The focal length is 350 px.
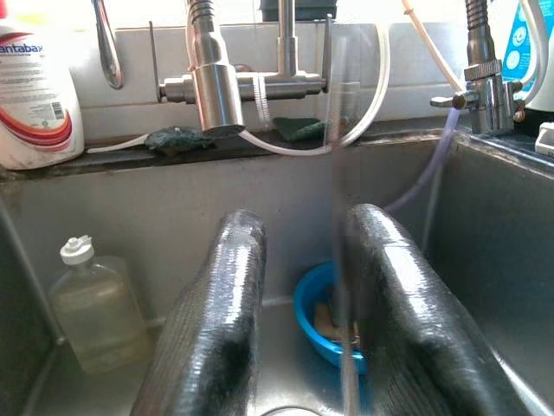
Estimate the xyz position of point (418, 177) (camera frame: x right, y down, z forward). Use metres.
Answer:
(0.177, -0.036, 0.441)

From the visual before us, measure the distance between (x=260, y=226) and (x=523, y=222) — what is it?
1.119 feet

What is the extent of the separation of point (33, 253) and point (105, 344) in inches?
5.00

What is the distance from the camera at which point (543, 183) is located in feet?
1.01

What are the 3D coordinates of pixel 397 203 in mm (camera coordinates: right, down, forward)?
(154, -3, 454)

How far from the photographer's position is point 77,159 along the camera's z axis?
0.36m

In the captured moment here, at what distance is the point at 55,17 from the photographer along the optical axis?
1.225ft

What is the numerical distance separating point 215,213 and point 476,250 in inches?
11.99

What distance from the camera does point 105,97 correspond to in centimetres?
39.1

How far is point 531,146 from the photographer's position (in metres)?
0.35

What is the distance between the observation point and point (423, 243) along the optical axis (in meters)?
0.48

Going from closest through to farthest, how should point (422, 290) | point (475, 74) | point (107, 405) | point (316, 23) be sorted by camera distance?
point (422, 290)
point (475, 74)
point (107, 405)
point (316, 23)

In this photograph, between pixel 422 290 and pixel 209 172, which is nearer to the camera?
pixel 422 290

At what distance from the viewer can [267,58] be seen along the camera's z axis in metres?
0.40

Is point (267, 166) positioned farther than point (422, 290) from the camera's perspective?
Yes

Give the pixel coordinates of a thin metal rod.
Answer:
(343,259)

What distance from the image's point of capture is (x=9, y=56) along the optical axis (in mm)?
313

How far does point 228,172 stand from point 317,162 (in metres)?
0.10
